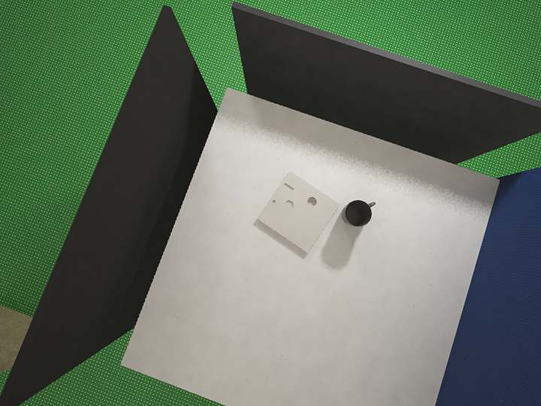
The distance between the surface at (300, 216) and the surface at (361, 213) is 21.5 centimetres.
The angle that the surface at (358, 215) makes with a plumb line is 88°.
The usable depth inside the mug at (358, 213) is 7.9 centimetres.
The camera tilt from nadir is 6°.
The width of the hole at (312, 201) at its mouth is 3.3 centimetres.
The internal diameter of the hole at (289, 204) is 3.1 centimetres.
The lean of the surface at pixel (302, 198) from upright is 90°.
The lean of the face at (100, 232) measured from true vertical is 0°.
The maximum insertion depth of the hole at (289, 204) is 0.4 centimetres.
